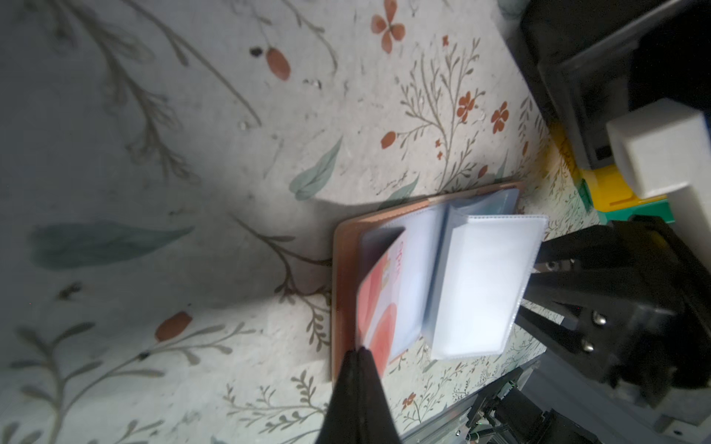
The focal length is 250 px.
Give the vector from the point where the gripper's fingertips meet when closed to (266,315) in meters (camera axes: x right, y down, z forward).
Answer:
(-0.036, -0.015, 0.008)

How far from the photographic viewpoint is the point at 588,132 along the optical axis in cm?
14.1

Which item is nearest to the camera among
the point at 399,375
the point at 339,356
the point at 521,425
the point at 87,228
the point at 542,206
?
the point at 87,228

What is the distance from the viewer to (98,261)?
0.065 metres

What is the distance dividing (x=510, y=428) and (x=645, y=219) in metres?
0.430

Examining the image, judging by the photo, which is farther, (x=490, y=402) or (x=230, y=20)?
(x=490, y=402)

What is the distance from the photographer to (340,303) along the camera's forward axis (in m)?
0.119

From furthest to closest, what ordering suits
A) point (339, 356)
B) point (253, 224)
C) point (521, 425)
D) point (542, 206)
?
point (521, 425) > point (542, 206) > point (339, 356) > point (253, 224)

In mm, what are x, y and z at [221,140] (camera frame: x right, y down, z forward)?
(-38, -22, 71)

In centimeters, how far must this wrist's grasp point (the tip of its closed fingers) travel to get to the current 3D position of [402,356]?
11.0

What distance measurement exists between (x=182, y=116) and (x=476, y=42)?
121 mm

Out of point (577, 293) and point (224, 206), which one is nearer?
point (224, 206)

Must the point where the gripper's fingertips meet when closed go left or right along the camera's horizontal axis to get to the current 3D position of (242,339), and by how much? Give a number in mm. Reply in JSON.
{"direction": "left", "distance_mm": 45}

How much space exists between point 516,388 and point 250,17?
59.7 centimetres

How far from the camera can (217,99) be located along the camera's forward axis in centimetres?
6.7

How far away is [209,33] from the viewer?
61 millimetres

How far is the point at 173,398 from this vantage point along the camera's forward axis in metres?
0.093

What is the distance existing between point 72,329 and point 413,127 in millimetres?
129

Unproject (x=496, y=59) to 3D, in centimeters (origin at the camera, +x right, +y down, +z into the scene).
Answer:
(7.0, -7.6, 12.4)

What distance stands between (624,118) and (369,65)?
0.122 meters

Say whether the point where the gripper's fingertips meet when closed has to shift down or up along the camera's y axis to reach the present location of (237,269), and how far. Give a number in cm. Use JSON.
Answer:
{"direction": "up", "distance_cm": 3.5}

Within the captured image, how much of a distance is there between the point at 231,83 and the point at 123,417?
109 millimetres

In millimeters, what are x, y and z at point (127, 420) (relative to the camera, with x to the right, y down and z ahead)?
(-78, 64, 86)

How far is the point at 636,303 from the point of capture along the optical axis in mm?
116

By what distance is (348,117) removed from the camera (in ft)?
0.297

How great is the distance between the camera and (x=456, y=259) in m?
0.140

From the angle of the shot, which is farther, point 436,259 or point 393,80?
point 436,259
